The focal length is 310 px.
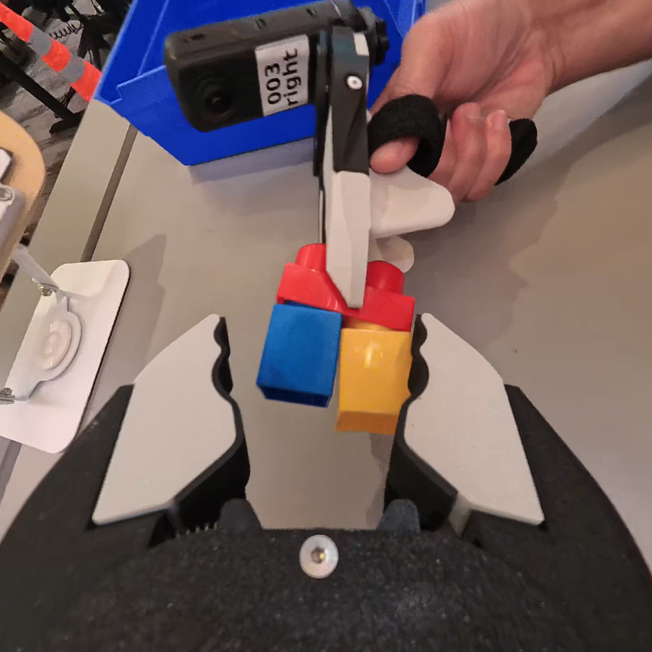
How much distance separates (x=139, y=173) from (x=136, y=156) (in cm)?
3.7

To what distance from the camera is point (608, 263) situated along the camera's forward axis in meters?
0.20

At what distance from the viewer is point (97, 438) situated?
71 millimetres

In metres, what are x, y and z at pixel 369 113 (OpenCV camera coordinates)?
(0.024, -0.117, 0.179)

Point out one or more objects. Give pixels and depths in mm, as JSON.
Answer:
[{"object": "counter", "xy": [517, 367], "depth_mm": 196}]

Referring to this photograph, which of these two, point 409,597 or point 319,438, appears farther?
point 319,438

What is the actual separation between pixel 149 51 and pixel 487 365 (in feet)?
1.55

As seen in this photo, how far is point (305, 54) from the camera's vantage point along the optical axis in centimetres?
18.2

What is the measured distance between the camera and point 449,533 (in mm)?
64

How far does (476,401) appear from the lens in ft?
0.27

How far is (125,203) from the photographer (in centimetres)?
43.0

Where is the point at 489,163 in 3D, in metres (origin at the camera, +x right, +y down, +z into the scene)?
(0.089, -0.088, 0.175)

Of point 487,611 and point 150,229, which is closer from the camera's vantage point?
point 487,611

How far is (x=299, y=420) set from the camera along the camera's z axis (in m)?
0.24

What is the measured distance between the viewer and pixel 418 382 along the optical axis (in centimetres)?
9.8

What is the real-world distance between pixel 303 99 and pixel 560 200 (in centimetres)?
18.4

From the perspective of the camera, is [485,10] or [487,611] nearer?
[487,611]

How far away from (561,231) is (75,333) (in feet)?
1.57
